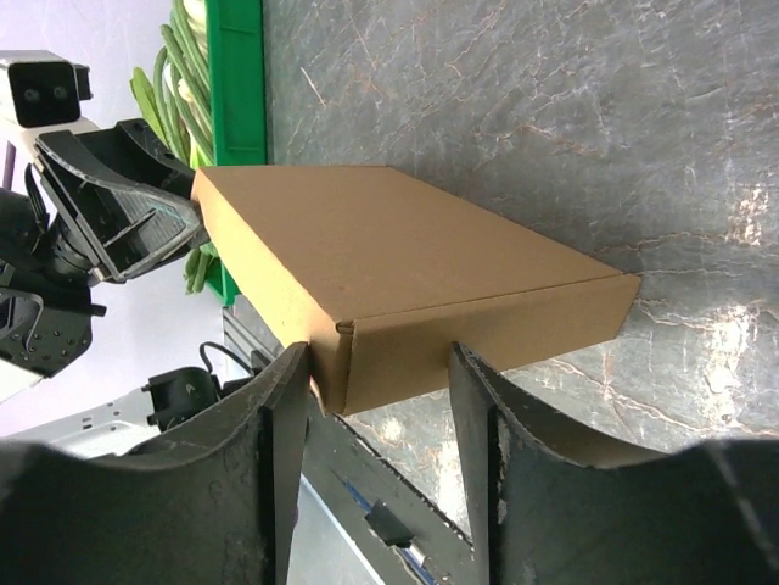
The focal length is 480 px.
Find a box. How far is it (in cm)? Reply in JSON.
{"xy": [363, 262], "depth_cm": 16.5}
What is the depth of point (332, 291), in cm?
14.1
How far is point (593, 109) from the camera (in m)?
0.199
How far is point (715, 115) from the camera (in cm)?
16.1
